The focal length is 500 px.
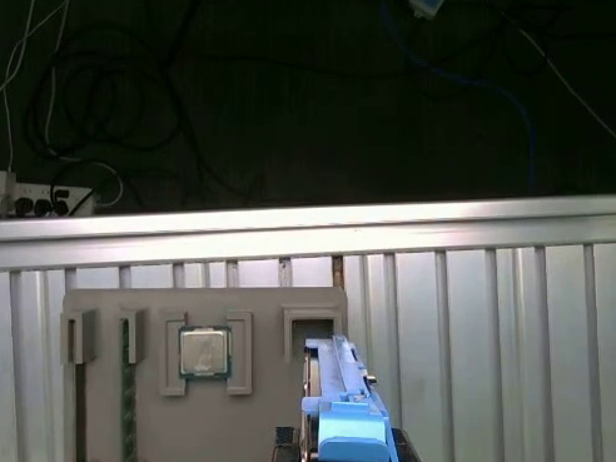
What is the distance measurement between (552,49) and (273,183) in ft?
2.56

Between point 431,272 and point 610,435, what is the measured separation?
195 mm

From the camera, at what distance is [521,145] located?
123.8 centimetres

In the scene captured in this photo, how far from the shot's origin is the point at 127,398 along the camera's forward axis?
0.34 metres

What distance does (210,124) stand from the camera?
1208mm

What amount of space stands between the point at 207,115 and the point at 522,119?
30.79 inches

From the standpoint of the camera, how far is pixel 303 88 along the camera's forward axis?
1220 millimetres

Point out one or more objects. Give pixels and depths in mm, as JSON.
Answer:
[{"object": "processor chip", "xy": [202, 352], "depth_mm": 348}, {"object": "grey fixture plate", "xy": [256, 448], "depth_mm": 356}, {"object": "disk", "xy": [341, 385], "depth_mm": 168}, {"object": "ribbed metal table", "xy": [542, 361], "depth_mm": 379}]

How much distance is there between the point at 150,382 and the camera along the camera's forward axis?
356 millimetres

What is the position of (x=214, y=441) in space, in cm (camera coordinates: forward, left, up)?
(35.6, 6.8, -15.4)

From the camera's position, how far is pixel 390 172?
1220 mm

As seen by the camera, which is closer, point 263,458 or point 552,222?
point 263,458

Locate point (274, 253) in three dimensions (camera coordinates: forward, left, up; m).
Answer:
(0.375, 0.025, -0.017)

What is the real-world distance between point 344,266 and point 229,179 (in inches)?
34.14

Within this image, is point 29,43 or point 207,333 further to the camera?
point 29,43

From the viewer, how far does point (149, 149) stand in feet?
3.94

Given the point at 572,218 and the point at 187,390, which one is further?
the point at 572,218

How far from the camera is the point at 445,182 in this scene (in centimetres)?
122.5
